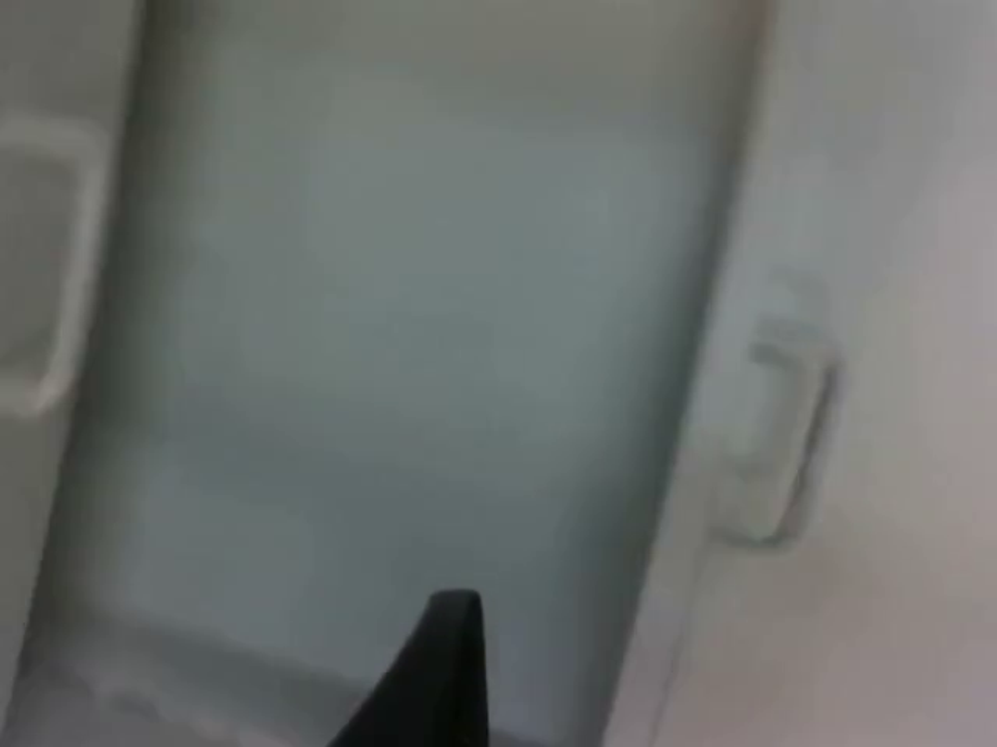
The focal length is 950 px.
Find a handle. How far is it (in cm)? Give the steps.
Pixel: (776, 481)
Edges: (765, 548), (802, 327)
Apparent size = sqrt((802 - 765)^2 + (548 - 327)^2) = 224 px
Real size ≈ 7.0 cm
Distance from the camera = focal length * real size / apparent size = 950 * 7.0 / 224 = 29.7 cm
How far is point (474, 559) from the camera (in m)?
0.33
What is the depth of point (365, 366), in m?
0.34
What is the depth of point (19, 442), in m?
0.24
